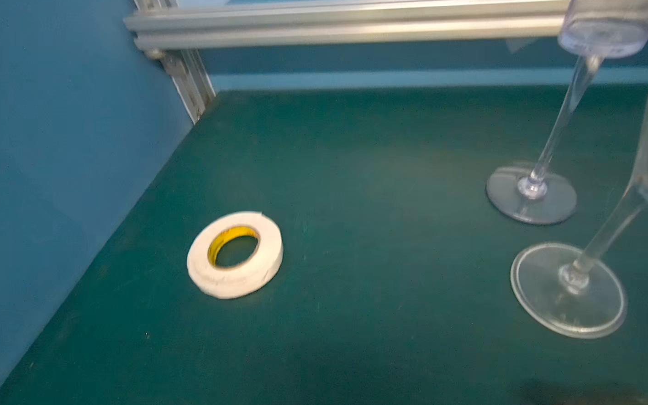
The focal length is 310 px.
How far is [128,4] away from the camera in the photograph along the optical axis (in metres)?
0.399

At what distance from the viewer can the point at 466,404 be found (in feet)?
0.499

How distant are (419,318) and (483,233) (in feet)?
0.292

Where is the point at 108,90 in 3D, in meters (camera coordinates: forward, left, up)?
(0.376, 0.230, 0.111)

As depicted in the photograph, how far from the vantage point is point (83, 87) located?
0.350 meters

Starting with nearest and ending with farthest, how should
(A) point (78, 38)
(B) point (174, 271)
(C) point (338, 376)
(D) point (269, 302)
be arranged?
(C) point (338, 376), (D) point (269, 302), (B) point (174, 271), (A) point (78, 38)

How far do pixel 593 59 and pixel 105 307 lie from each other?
0.355m

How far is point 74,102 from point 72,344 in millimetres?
225

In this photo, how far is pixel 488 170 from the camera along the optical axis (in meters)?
0.280

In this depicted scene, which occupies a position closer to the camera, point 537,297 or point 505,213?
point 537,297

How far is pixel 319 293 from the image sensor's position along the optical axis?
0.715 ft

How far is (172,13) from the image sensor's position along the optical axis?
0.377 metres

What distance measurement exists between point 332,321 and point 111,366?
14.7 centimetres

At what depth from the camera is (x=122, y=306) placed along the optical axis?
23.7cm

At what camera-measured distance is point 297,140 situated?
35.0cm

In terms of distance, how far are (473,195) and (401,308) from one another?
0.405 feet

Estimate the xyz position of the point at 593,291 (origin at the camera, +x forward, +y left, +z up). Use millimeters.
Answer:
(183, -180, -55)

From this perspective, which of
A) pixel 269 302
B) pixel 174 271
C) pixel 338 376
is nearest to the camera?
pixel 338 376

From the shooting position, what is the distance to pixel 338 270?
229 mm

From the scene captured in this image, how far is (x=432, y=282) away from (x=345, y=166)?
14.4cm

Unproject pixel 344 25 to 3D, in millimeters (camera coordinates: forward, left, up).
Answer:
(364, -25, 180)

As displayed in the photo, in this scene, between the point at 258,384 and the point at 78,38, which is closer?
the point at 258,384

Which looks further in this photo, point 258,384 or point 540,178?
point 540,178
